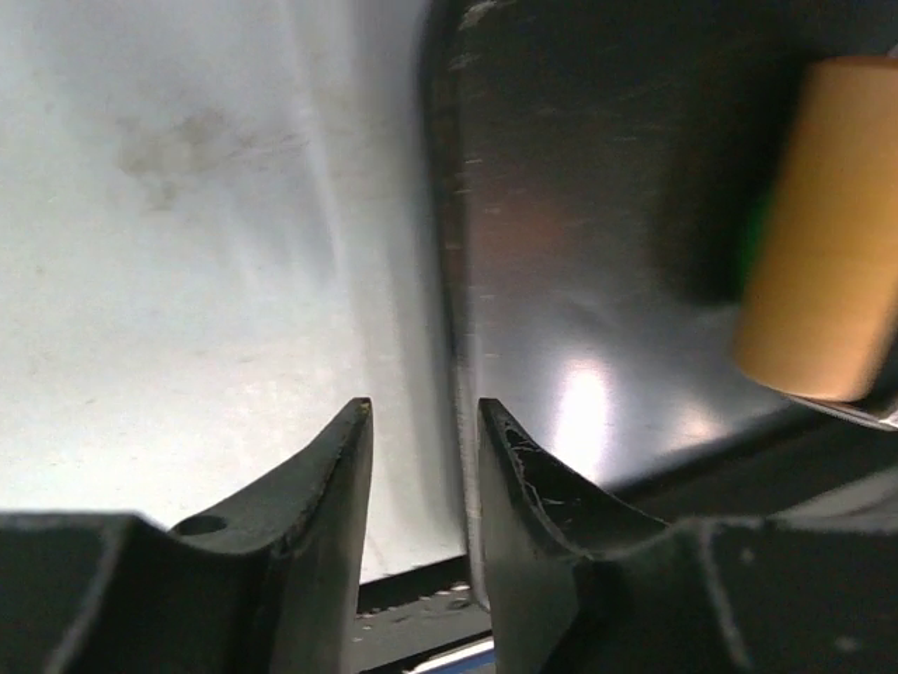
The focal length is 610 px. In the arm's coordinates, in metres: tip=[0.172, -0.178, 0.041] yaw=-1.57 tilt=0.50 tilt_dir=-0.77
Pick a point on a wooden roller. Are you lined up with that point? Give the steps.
Wooden roller: at (894, 113)
Going straight down, the gripper lands at: (383, 344)
Error right in the picture ≈ 0.126 m
Error up in the picture ≈ 0.064 m
Picture right, in the arm's axes = (cos(yaw), sin(yaw)) = (cos(-1.57), sin(-1.57)) = (0.001, -1.000)
Picture up, in the arm's axes = (-sin(yaw), cos(yaw)) = (1.000, 0.001)
Move = error right × picture right + error up × picture up = 0.126 × (0.001, -1.000) + 0.064 × (1.000, 0.001) = (0.064, -0.126) m
Goal = tip + move = (0.172, -0.178) + (0.064, -0.126) = (0.236, -0.304) m
Distance to move = √(0.064² + (-0.126)²) = 0.141 m
Lined up (within 0.02 m)? 0.141 ≥ 0.02, so no
